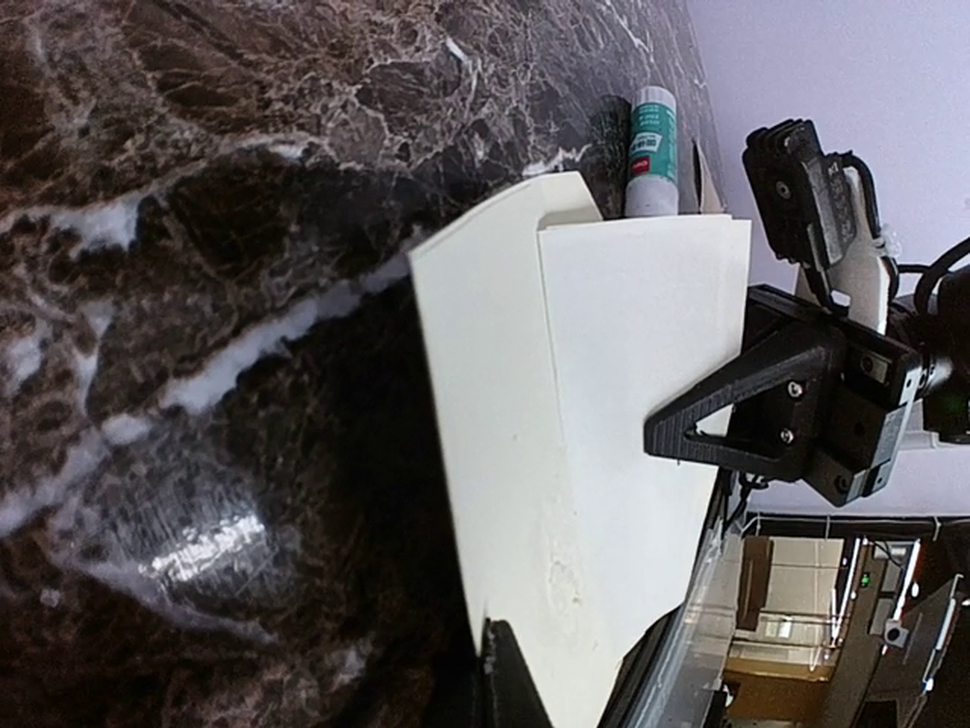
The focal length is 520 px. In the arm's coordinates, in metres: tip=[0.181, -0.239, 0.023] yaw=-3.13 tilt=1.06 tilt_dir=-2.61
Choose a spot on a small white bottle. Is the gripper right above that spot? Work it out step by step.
Small white bottle: at (652, 193)
Going straight down, the gripper lands at: (424, 624)
Gap right in the image ≈ 0.128 m
Gap up in the image ≈ 0.129 m
Image right, in the arm's axes = (cos(yaw), sin(yaw)) = (cos(-3.13), sin(-3.13)) = (-1.000, -0.012)
Image up, in the arm's axes = (-sin(yaw), cos(yaw)) = (0.012, -1.000)
Move = gap right * image right + gap up * image up = 0.128 * (-1.000, -0.012) + 0.129 * (0.012, -1.000) = (-0.126, -0.131) m
Target = tip + move = (0.181, -0.239) + (-0.126, -0.131) = (0.055, -0.370) m
Distance to move = sqrt((-0.126)^2 + (-0.131)^2) = 0.182 m
Lined up (within 0.02 m)? 0.182 >= 0.02, so no
